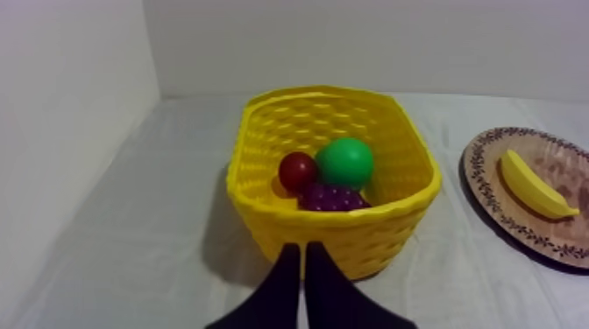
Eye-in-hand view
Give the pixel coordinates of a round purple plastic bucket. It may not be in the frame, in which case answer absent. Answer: absent
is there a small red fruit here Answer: Yes.
